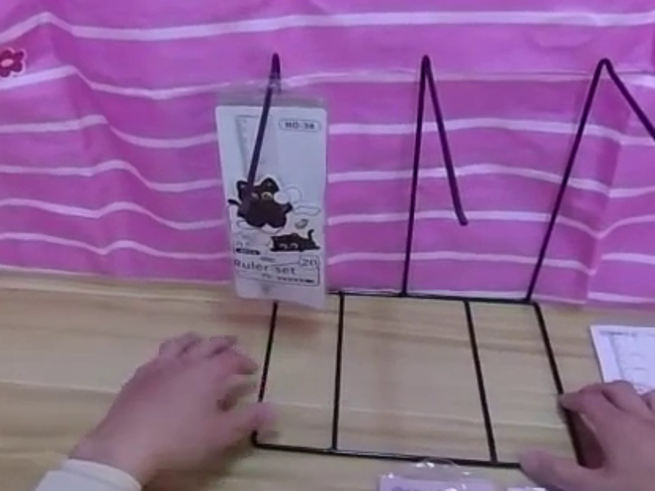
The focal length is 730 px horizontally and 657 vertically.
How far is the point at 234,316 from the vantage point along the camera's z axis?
2.331 ft

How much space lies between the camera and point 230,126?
1.749 feet

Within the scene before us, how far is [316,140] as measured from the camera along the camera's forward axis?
537 millimetres

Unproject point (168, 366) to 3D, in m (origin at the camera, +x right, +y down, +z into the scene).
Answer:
(-0.118, 0.100, 0.531)

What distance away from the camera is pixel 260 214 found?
578mm

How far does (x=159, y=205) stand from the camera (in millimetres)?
684

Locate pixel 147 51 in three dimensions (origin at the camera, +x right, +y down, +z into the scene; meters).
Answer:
(-0.137, -0.162, 0.543)

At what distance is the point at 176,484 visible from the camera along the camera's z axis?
547 mm

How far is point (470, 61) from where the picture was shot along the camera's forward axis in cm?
57.0

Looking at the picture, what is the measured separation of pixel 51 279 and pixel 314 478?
14.36 inches

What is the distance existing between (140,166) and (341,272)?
0.228m

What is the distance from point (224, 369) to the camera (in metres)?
0.560

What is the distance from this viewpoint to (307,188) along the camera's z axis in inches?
22.18

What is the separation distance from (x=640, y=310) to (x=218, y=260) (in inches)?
15.96

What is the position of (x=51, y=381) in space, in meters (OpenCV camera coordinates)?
(-0.268, 0.147, 0.685)

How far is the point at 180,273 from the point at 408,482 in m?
0.316
